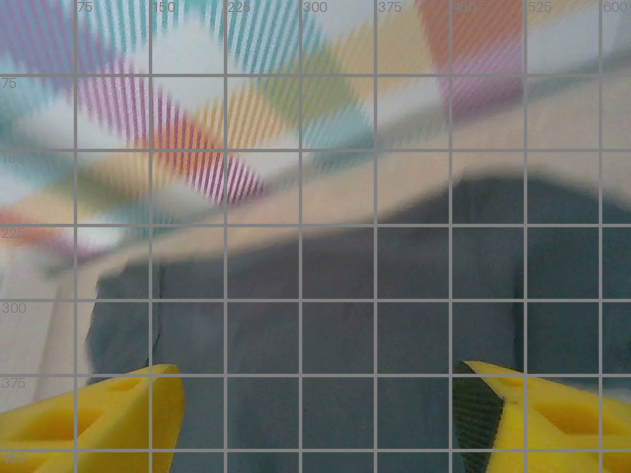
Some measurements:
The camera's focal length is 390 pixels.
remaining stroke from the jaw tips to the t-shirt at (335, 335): 27.4 cm
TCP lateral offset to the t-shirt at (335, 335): right: 2.5 cm
